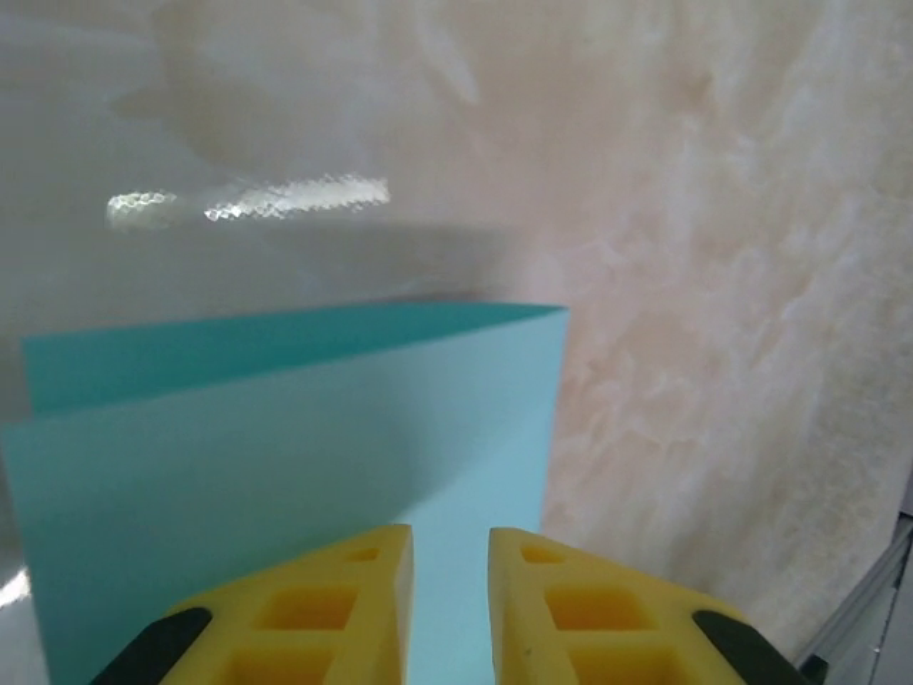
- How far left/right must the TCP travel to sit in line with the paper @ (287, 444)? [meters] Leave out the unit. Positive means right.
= -0.025
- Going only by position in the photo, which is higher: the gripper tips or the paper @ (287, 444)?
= the paper @ (287, 444)
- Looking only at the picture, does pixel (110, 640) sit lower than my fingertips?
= yes
